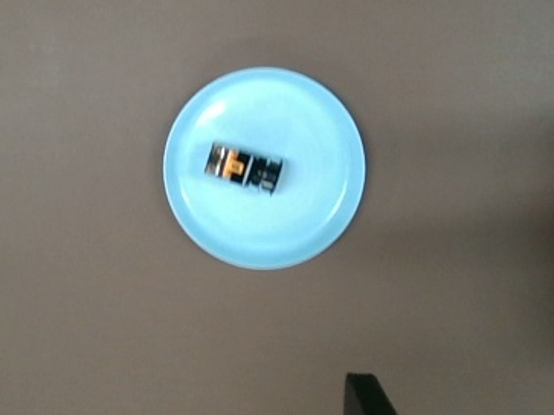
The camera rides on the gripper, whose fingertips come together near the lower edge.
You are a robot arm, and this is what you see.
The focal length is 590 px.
gripper-frame in-plane TCP move to the round blue plate at (x=272, y=113) ... 0.07 m to the right / 0.09 m up
the round blue plate at (x=272, y=113) forward distance from tips along the gripper's pointing direction ... 0.39 m
